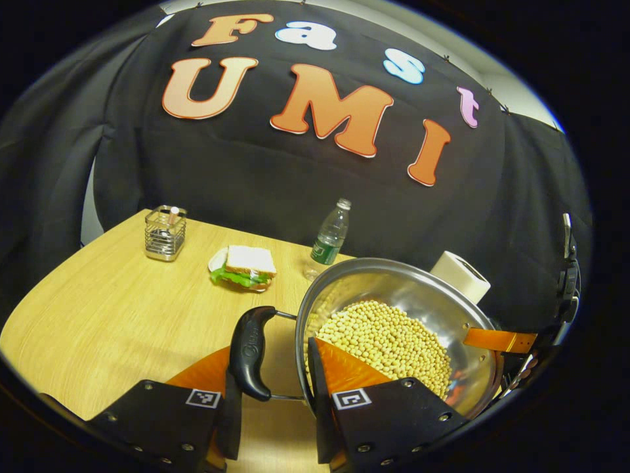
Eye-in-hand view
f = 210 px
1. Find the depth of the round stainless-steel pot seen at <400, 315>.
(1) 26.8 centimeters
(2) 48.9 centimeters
1
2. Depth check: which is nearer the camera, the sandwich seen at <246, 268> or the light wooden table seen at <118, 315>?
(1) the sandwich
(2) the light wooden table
2
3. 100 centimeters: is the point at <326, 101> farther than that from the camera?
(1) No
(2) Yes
1
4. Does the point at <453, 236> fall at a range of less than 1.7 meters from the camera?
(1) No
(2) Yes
2
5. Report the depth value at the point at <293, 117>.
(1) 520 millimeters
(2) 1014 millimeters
1
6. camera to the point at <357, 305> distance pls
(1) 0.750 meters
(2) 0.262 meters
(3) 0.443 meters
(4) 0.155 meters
2
